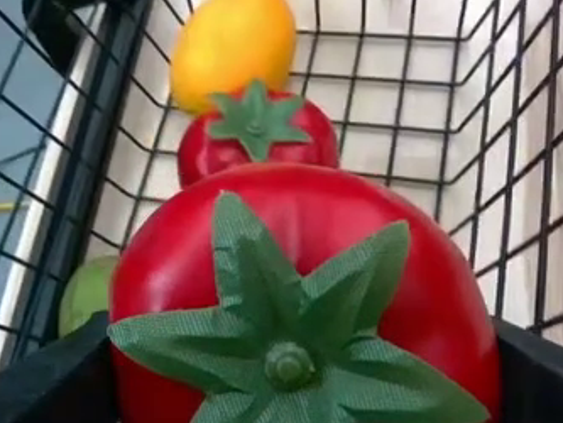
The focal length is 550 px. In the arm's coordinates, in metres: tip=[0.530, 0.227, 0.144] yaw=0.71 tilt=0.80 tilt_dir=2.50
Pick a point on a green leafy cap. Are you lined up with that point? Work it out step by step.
Green leafy cap: pixel (303, 347)
Spot straight below the gripper: (297, 337)
Offset right in the picture ≈ 0.004 m
Offset up in the picture ≈ -0.010 m
Picture right, in the arm's axes = (cos(yaw), sin(yaw)) = (cos(0.71), sin(0.71)) = (0.758, 0.652)
Picture up, in the arm's axes = (-sin(yaw), cos(yaw)) = (-0.652, 0.758)
Move = offset right * picture right + offset up * picture up = 0.004 * (0.758, 0.652) + (-0.010) * (-0.652, 0.758) = (0.010, -0.005) m
Target = tip + move = (0.530, 0.227) + (0.010, -0.005) = (0.540, 0.222) m
Distance to move = sqrt(0.010^2 + (-0.005)^2) = 0.011 m
Lined up (within 0.02 m)? 0.011 < 0.02, so yes
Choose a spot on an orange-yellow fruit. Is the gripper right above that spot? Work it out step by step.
Orange-yellow fruit: pixel (234, 36)
Spot straight below the gripper: (297, 337)
Offset right in the picture ≈ -0.033 m
Offset up in the picture ≈ 0.161 m
Picture right, in the arm's axes = (cos(yaw), sin(yaw)) = (cos(0.71), sin(0.71)) = (0.758, 0.652)
Picture up, in the arm's axes = (-sin(yaw), cos(yaw)) = (-0.652, 0.758)
Move = offset right * picture right + offset up * picture up = -0.033 * (0.758, 0.652) + 0.161 * (-0.652, 0.758) = (-0.130, 0.101) m
Target = tip + move = (0.530, 0.227) + (-0.130, 0.101) = (0.400, 0.328) m
Distance to move = sqrt((-0.130)^2 + 0.101^2) = 0.165 m
Lined up (within 0.02 m)? 0.165 >= 0.02, so no
